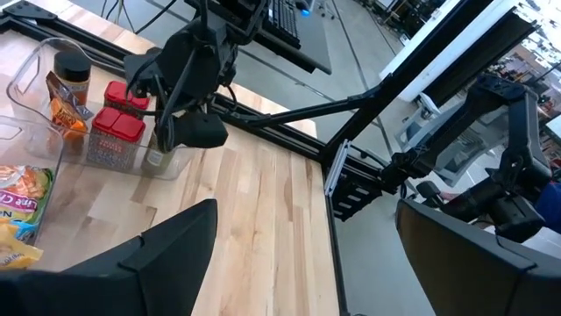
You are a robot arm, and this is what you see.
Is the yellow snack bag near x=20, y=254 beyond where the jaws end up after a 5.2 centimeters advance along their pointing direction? Yes
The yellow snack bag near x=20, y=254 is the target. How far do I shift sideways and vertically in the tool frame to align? Left 25.6 centimeters, down 11.7 centimeters
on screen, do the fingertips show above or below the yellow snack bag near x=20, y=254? Above
